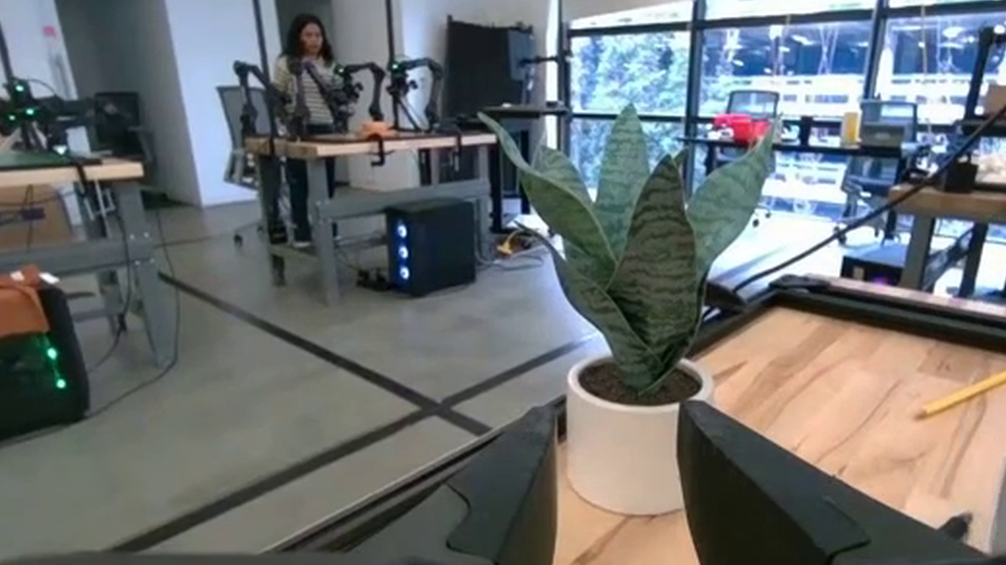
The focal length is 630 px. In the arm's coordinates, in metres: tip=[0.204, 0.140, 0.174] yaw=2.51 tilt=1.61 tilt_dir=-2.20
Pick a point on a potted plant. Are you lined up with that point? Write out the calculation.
Potted plant: pixel (647, 238)
Spot straight below the gripper: below the image
Gap right in the image ≈ 0.036 m
Gap up in the image ≈ 0.222 m
Image right, in the arm's axes = (cos(yaw), sin(yaw)) = (cos(2.51), sin(2.51)) = (-0.807, 0.590)
Image up, in the arm's axes = (-sin(yaw), cos(yaw)) = (-0.590, -0.807)
Move = gap right * image right + gap up * image up = 0.036 * (-0.807, 0.590) + 0.222 * (-0.590, -0.807) = (-0.160, -0.158) m
Goal = tip + move = (0.204, 0.140) + (-0.160, -0.158) = (0.044, -0.018) m
Distance to move = sqrt((-0.160)^2 + (-0.158)^2) = 0.225 m
Lined up (within 0.02 m)? 0.225 >= 0.02, so no
